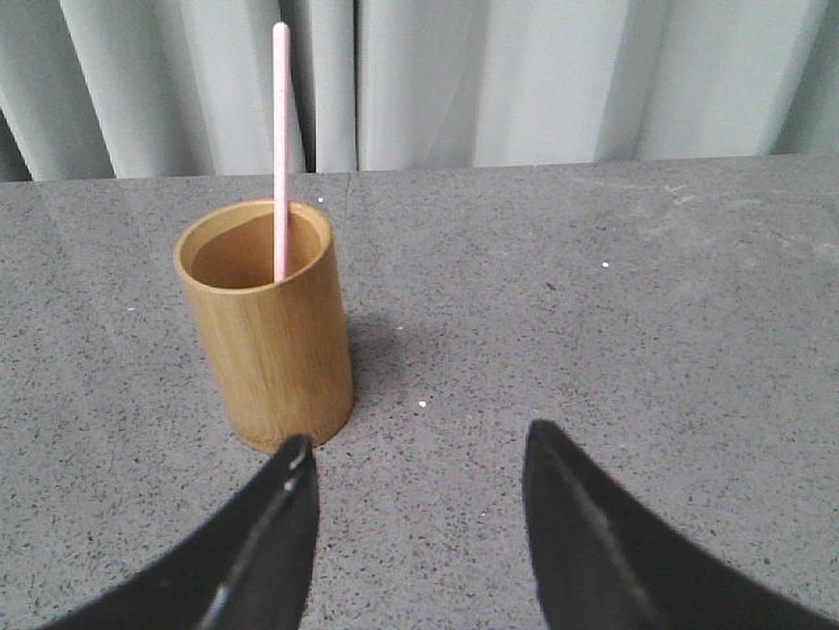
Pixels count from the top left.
the bamboo holder at (272, 335) approach depth from the fingertips:
0.193 m
side offset from the fingertips to the bamboo holder at (272, 335):
Left by 0.075 m
